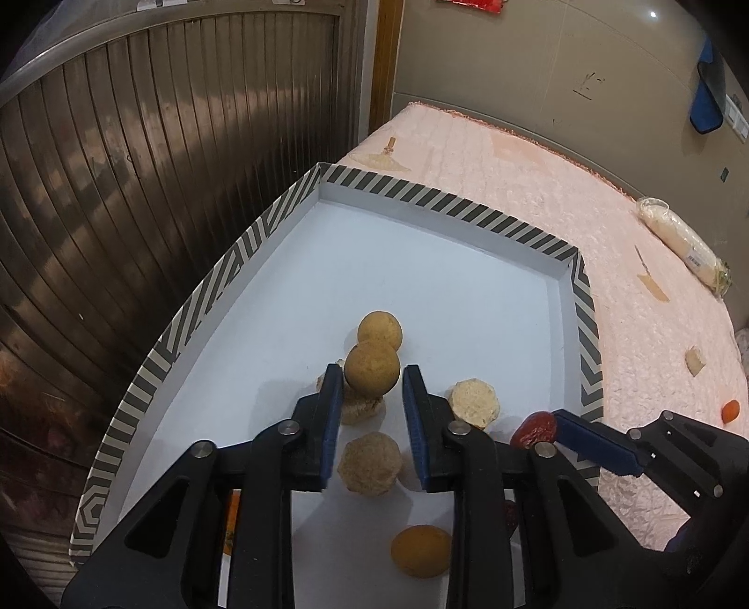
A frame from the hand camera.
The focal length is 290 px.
1. Tell me how far into the scene the brown fruit seen at x=373, y=364 sits, measured from the camera. I need it in metres.
0.112 meters
2. How wide is the brown fruit seen at x=373, y=364 from the gripper's point of view? I need it in metres.
0.023 meters
3. How far does the pink quilted bedspread seen at x=453, y=153 lie from the point of view of this shot? I need it in metres.
0.337 meters
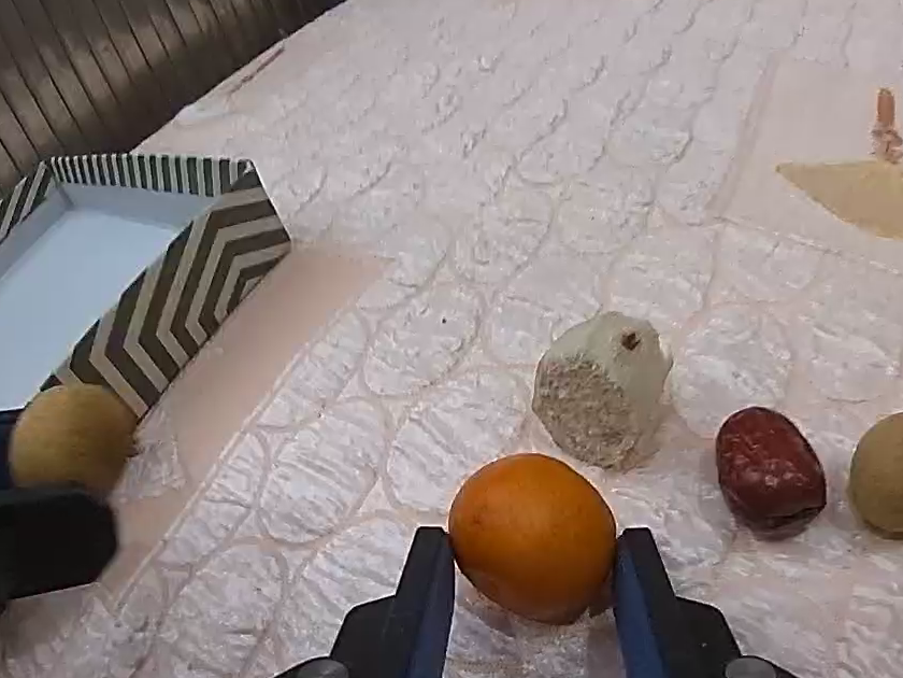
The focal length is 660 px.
4. Tell me how far into the scene the brown fruit seen at x=769, y=470 sits, measured from the camera. I need it in metres.
0.121 meters
5. How wide is the orange-brown stemmed fruit seen at x=529, y=528 from the gripper's point of view? I need it in metres.
0.031 meters
6. How far does the orange-brown stemmed fruit seen at x=529, y=528 lie from the point of view of this shot? I need it in metres.
0.110 meters
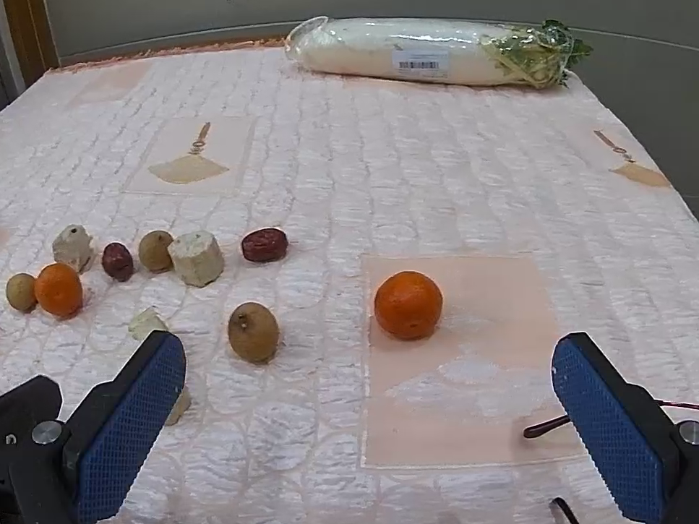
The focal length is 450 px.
7. Tell me how far into the scene the orange seen at x=407, y=303 sits, measured from the camera. I need it in metres.
0.209 meters
8. How wide is the orange seen at x=407, y=303 from the gripper's point of view? I need it in metres.
0.033 meters
9. How far does the tan fruit seen at x=254, y=332 lie from the point of view of this shot? I need it in metres.
0.205 meters
